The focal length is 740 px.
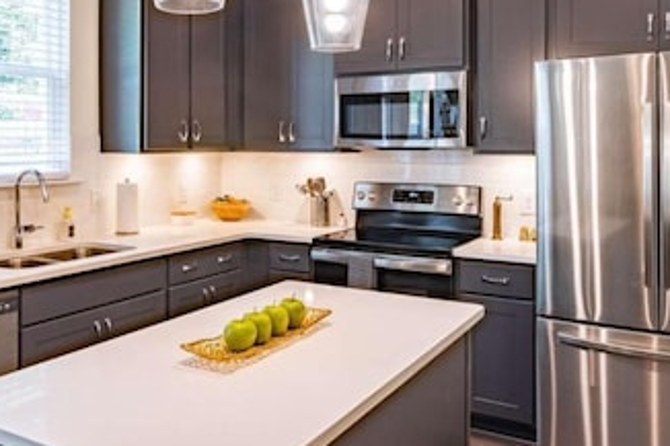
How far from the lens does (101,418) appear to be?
1424 mm

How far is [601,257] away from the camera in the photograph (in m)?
3.30

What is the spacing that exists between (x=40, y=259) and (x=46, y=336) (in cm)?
64

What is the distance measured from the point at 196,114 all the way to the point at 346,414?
3.22m

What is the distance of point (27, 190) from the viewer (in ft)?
12.1

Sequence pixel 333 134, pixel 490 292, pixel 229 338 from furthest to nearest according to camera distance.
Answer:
pixel 333 134, pixel 490 292, pixel 229 338

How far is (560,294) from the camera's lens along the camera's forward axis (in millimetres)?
3401

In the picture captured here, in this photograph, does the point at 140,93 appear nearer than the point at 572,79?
No

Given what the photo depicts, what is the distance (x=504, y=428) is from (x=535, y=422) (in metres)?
0.21

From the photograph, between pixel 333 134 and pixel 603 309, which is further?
pixel 333 134

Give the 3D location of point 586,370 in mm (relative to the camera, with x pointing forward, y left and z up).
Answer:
(3376, -1078, -642)

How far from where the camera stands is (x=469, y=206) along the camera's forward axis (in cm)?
439

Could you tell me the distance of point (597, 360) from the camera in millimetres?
3354

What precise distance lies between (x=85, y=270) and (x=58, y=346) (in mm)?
349

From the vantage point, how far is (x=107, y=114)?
413 centimetres

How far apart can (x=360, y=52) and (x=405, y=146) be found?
0.60 m

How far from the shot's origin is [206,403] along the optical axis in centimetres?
153

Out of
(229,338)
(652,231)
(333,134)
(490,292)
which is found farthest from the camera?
(333,134)

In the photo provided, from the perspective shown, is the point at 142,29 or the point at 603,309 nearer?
the point at 603,309

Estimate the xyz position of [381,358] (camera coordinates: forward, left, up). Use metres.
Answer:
(1.87, -0.11, -0.34)

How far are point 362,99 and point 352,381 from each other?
2.89m

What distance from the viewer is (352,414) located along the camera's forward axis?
1.52 metres

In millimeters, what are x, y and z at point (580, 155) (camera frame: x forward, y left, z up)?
(3309, -1034, 290)
